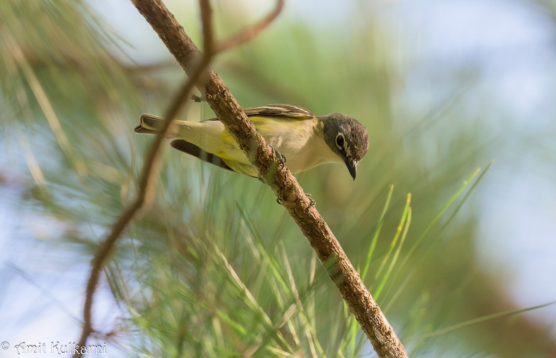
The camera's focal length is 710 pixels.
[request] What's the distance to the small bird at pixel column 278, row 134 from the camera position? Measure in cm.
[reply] Around 34.8 cm
